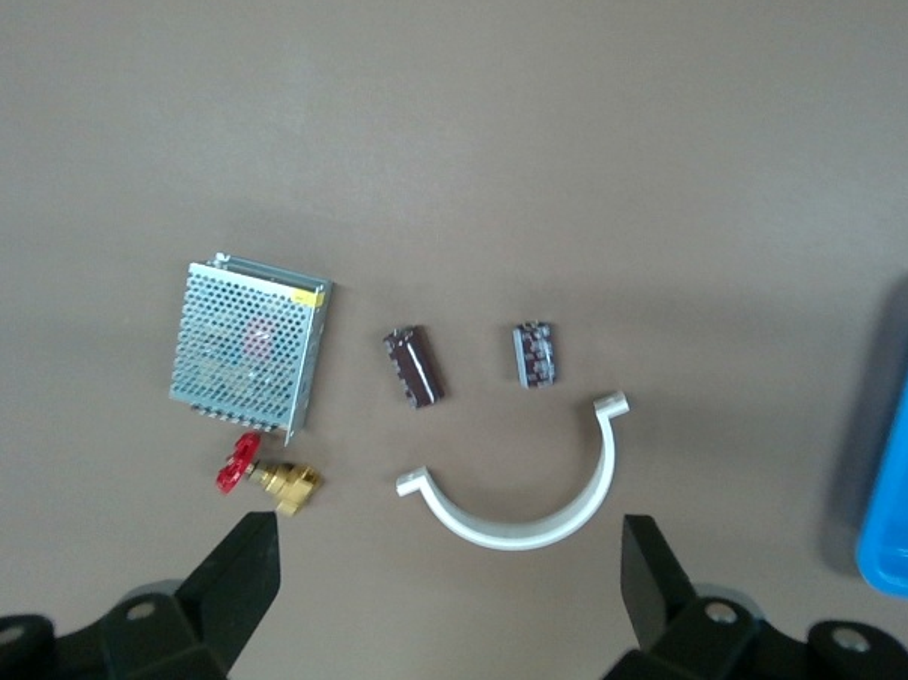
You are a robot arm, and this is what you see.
I need the distance from the fingertips to the red handle at column 238, row 462.
about 35.6 cm
